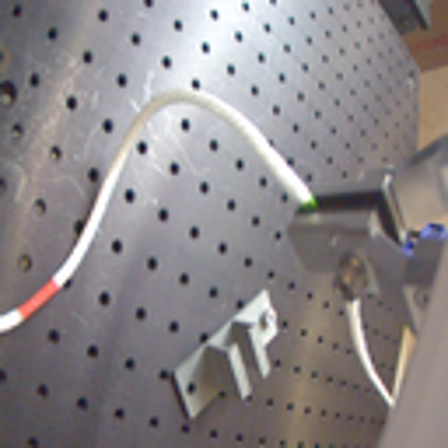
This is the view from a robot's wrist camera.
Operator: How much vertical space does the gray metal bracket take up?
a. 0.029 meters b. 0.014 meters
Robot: a
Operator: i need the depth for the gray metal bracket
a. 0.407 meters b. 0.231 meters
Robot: b
